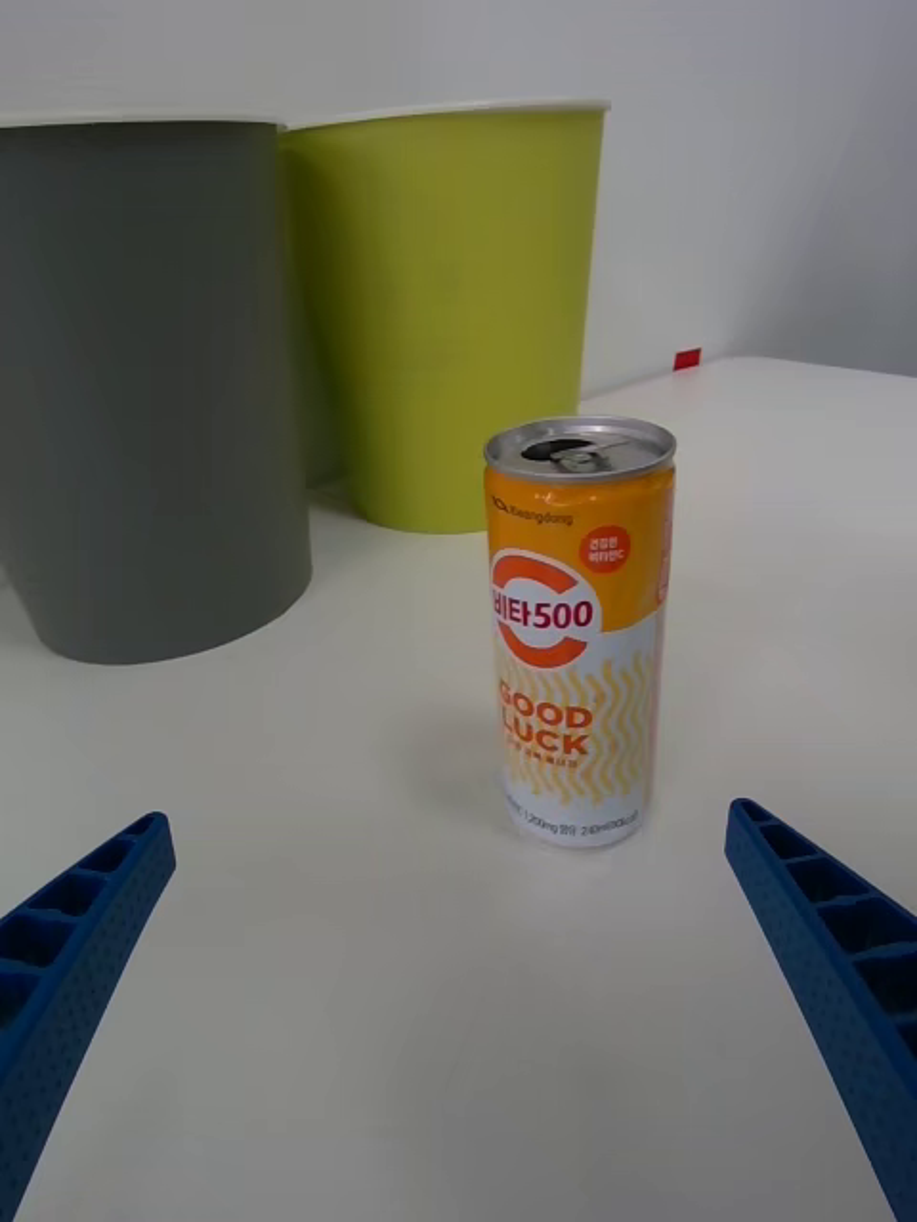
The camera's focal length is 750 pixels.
Question: Would the can make it through a 0.11 m-wide passage?
Answer: Yes

Question: The can — how long is it, in meters? Just the number.
Answer: 0.137

Question: Please tell me the depth of the can as seen from the camera. (Unit: meters) Just the number.
Answer: 0.206

